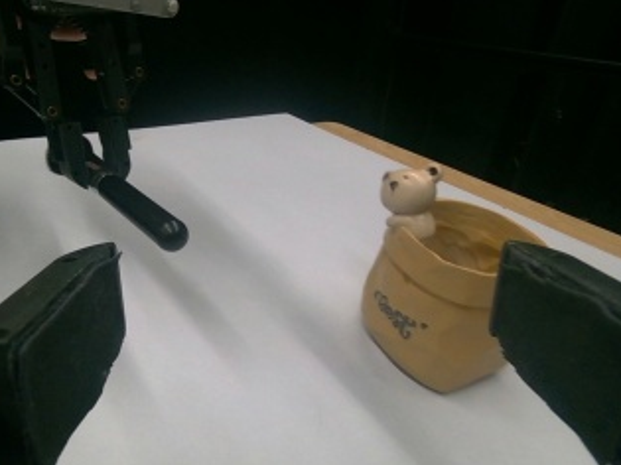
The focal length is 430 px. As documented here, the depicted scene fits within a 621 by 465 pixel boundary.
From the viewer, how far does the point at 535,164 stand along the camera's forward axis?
1513 millimetres

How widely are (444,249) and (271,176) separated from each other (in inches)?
10.09

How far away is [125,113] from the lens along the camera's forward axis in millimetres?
251

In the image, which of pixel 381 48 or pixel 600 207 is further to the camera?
pixel 600 207

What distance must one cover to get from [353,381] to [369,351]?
0.085 ft

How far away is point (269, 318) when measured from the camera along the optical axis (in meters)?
0.267

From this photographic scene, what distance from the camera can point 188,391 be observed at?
21.1 cm

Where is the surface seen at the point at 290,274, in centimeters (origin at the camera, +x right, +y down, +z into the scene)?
(-1.5, 3.1, 31.1)

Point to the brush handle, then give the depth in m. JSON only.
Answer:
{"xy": [142, 219], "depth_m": 0.205}

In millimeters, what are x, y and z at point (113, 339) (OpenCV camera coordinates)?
(-40, 22, 83)

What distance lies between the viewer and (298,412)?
210mm

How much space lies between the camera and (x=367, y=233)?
1.247 feet

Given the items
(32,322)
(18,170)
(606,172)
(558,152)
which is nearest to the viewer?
(32,322)

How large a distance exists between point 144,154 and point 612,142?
6.120ft

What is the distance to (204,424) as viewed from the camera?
0.645 feet

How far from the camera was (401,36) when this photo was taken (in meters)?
1.436

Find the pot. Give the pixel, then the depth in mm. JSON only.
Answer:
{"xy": [432, 312], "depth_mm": 210}

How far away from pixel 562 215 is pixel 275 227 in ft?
1.084
